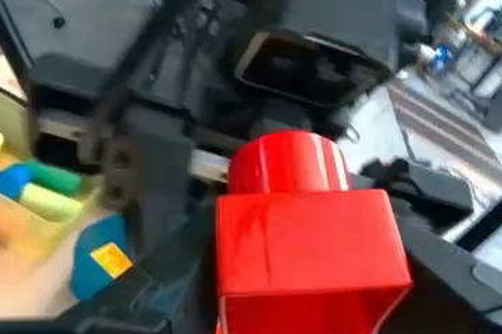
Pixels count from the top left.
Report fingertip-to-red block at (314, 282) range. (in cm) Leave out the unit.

3.6

